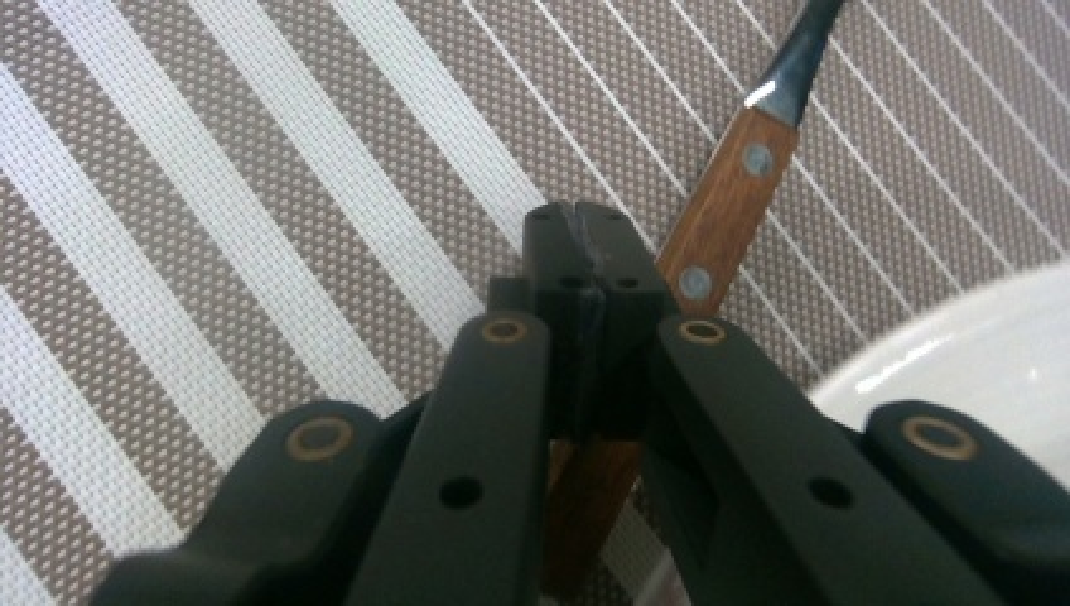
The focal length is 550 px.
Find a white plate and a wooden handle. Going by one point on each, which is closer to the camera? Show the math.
White plate: pixel (975, 359), depth ~ 8.0 cm
Wooden handle: pixel (710, 236), depth ~ 10.0 cm
Depths: 8.0 < 10.0
Answer: white plate
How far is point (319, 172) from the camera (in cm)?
10.6
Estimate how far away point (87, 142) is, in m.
0.101
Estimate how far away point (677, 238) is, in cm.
10.0
